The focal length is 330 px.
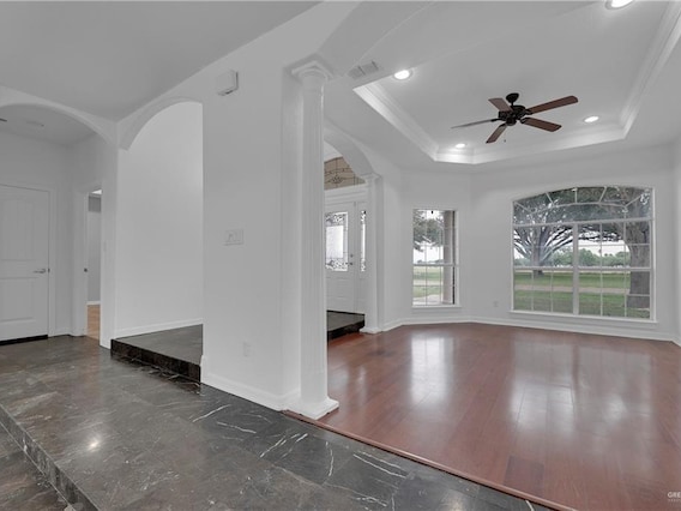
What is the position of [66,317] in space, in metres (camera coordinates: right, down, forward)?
(-3.93, 0.89, 4.91)

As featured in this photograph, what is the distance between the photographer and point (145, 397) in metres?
2.62

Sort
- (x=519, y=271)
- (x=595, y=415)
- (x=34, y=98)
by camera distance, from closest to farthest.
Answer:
(x=595, y=415) → (x=34, y=98) → (x=519, y=271)

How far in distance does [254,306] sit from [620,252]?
5.44 m

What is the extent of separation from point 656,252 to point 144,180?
6.96m

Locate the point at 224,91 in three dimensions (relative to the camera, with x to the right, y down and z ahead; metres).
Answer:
(-0.93, -1.33, 2.72)

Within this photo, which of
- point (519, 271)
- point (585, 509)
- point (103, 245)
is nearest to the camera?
point (585, 509)

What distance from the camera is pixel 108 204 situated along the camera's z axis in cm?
411

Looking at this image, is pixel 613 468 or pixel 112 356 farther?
pixel 112 356

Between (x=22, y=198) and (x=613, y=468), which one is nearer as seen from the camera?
(x=613, y=468)

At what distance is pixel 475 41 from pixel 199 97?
7.70 feet

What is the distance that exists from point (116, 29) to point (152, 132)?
6.27ft

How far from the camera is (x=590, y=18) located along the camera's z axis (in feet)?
7.96

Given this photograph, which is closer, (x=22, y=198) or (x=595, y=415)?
(x=595, y=415)

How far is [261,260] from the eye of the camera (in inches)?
97.9

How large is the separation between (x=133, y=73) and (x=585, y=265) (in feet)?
20.9

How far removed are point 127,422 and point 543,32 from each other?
4.21m

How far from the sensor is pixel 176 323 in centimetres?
449

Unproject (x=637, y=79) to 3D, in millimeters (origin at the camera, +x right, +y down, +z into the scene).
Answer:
(2983, -1761, 3196)

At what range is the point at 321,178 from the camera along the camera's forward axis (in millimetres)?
2407

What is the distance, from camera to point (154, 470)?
1712mm

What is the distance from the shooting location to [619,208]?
4851 millimetres

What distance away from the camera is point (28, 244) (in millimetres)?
4599
